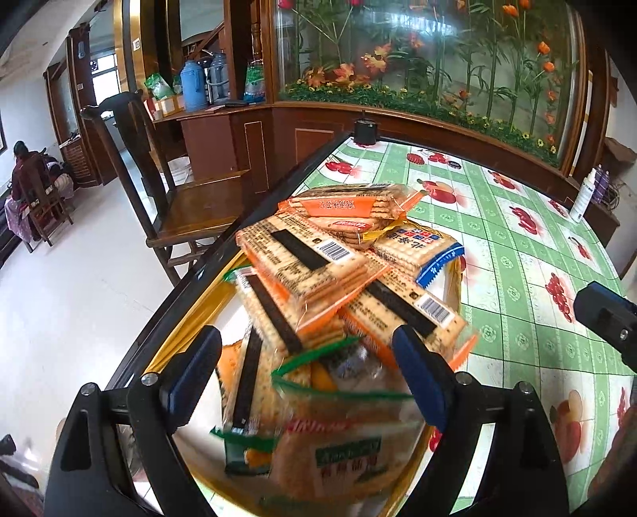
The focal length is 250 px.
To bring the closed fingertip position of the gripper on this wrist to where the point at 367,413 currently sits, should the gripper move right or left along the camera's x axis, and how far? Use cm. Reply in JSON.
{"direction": "right", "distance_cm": 2.8}

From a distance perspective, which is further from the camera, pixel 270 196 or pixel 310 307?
pixel 270 196

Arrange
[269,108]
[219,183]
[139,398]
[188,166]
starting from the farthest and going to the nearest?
[188,166] → [269,108] → [219,183] → [139,398]

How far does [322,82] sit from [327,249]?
1.304 metres

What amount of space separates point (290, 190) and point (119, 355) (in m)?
1.212

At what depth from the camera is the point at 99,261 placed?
4.506 ft

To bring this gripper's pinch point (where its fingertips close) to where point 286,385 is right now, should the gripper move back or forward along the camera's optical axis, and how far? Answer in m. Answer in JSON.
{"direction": "back", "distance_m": 0.037}

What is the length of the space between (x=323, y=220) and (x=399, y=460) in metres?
0.189

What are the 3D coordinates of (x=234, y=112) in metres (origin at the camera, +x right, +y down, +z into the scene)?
(-0.399, -0.823, 1.146)

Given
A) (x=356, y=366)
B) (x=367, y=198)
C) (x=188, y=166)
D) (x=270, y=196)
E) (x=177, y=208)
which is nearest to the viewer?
(x=356, y=366)

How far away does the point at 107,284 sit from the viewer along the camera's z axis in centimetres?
122.1

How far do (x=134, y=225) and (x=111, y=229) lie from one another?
299 mm

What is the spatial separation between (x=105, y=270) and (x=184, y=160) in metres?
1.004

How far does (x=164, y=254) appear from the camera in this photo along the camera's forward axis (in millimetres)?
791

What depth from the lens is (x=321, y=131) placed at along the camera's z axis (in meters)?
1.207

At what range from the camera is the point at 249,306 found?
0.509 feet

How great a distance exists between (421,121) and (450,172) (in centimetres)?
74.0

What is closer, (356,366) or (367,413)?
(367,413)

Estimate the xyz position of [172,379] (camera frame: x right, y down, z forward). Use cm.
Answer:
(-4.5, 4.0, 6.7)

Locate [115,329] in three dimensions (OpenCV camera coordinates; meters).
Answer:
(-1.041, 0.374, 1.001)

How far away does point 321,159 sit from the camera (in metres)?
0.443

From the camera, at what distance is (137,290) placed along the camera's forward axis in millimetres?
1193

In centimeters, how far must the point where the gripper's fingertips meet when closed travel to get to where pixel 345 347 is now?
2.8

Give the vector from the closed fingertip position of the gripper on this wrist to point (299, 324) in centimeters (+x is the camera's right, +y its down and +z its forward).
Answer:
(-0.4, 0.1, 0.3)

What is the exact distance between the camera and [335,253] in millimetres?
157

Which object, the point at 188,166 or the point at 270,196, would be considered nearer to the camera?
the point at 270,196

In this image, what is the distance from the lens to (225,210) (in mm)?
830
